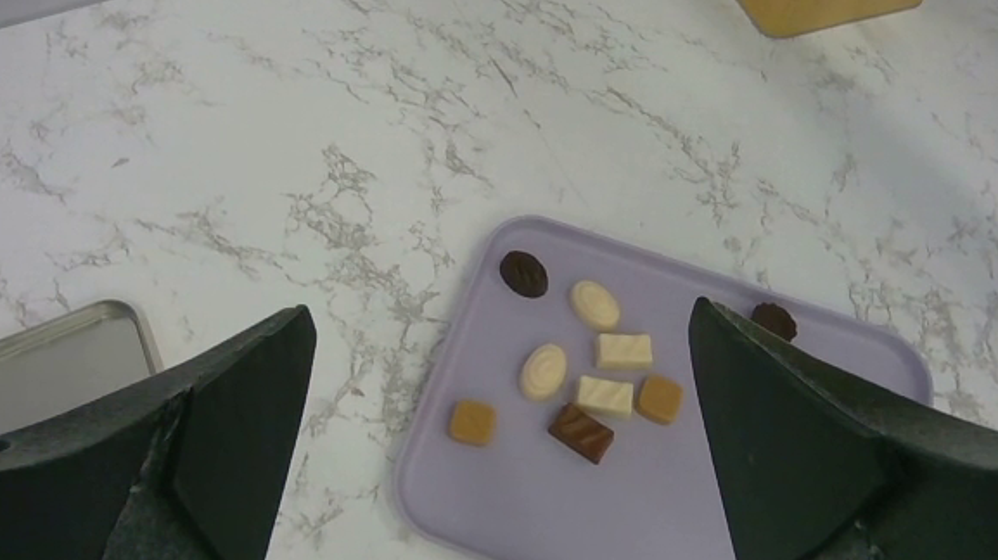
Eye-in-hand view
claw tip to the caramel square at [474, 417] distance: 27 cm
gripper lateral delta to the round dark chocolate at [521, 270]: 1 cm right
gripper approach distance the round dark chocolate at [521, 270]: 19 cm
